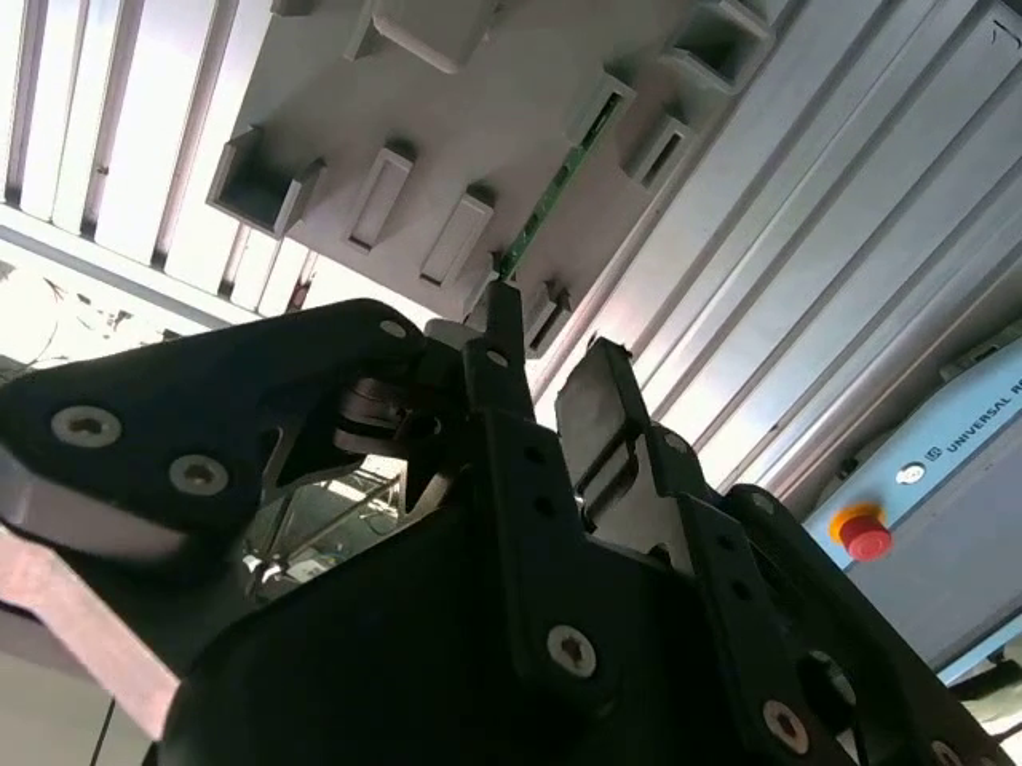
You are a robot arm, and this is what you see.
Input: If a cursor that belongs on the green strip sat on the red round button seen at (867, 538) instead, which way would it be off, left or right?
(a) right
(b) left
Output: a
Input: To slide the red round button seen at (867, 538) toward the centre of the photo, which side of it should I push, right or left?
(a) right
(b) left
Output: a
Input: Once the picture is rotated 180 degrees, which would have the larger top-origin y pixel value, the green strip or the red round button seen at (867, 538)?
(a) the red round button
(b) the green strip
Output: b
